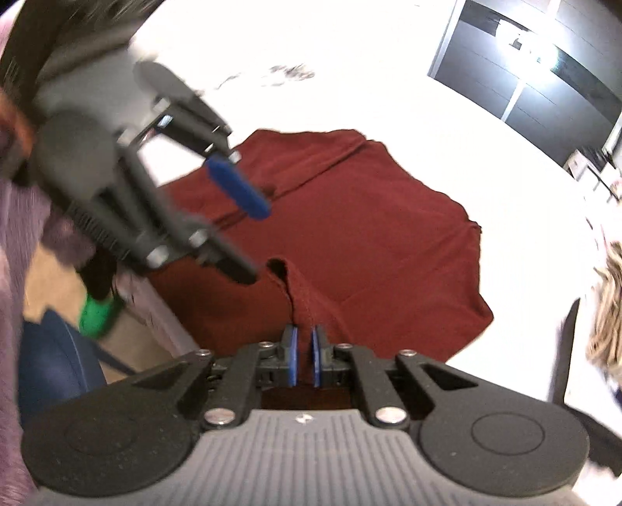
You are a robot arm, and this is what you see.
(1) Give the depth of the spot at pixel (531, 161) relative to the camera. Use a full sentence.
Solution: Looking through the camera, the spot at pixel (531, 161) is about 86.0 centimeters away.
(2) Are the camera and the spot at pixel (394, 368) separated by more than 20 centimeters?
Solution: No
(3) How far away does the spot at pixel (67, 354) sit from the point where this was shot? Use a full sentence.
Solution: Looking through the camera, the spot at pixel (67, 354) is about 22.2 centimeters away.
